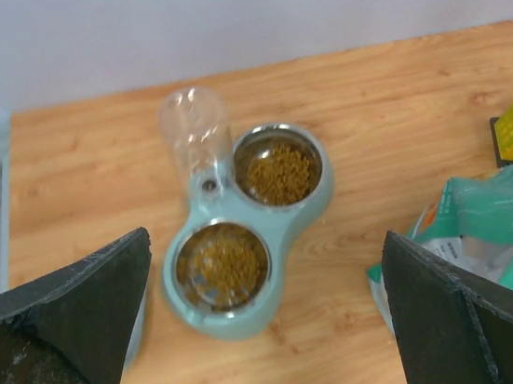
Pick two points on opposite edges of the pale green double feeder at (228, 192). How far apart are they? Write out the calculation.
Physical size ≈ 26.6 cm
Edges: (178, 314), (256, 126)
Apparent size = √((256 − 178)² + (314 − 126)²) = 204 px
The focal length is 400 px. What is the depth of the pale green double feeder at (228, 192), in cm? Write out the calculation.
Depth = focal length × physical size / apparent size = 400 × 26.6 / 204 = 52.2 cm
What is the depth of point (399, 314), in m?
0.13
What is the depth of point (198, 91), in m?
0.38
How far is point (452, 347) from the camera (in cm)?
9.3
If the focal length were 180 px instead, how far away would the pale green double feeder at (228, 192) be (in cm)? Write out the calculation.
Depth = focal length × physical size / apparent size = 180 × 26.6 / 204 = 23.5 cm
